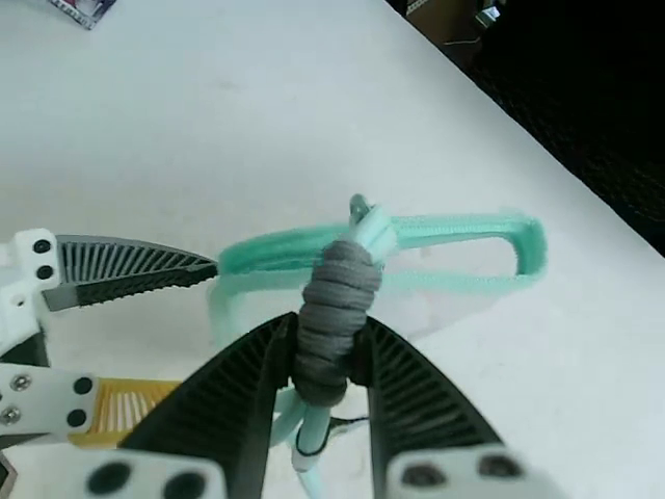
1. Find the distance between the spot at column 559, row 271 and the camera.
It's roughly 44.6 centimeters from the lens.
2. please estimate depth for the spot at column 208, row 222
That's 38.5 centimeters.
3. Say how much deeper the spot at column 646, row 266 sits than the spot at column 320, row 475.
I'd say 13.6 centimeters.
